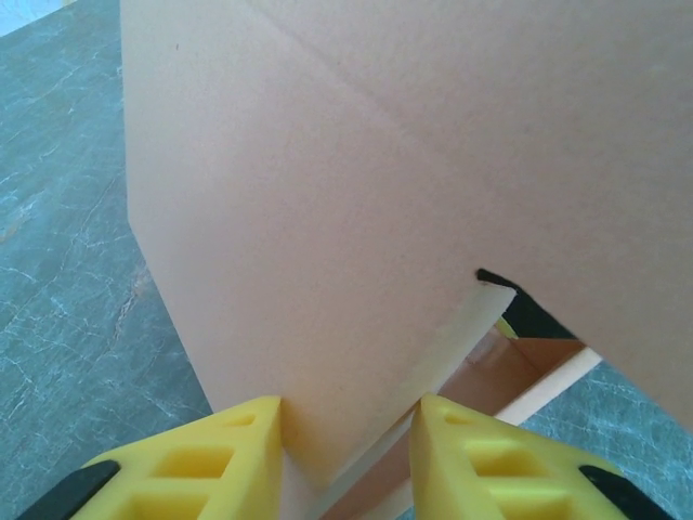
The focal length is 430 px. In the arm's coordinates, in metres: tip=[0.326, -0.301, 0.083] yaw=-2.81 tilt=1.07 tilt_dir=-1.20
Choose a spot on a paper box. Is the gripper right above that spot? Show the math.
Paper box: at (358, 163)
Spot straight below the gripper: (346, 418)
Gap right in the picture ≈ 0.008 m
Gap up in the picture ≈ 0.028 m
Picture right, in the arm's axes = (cos(yaw), sin(yaw)) = (cos(-2.81), sin(-2.81)) = (-0.946, -0.326)
Picture up, in the arm's axes = (-sin(yaw), cos(yaw)) = (0.326, -0.946)
Move = gap right · picture right + gap up · picture up = 0.008 · (-0.946, -0.326) + 0.028 · (0.326, -0.946) = (0.002, -0.029) m
New position = tip + move = (0.326, -0.301) + (0.002, -0.029) = (0.328, -0.330) m
Distance to move = √(0.002² + (-0.029)²) = 0.029 m
Lined up (within 0.02 m)? 0.029 ≥ 0.02, so no
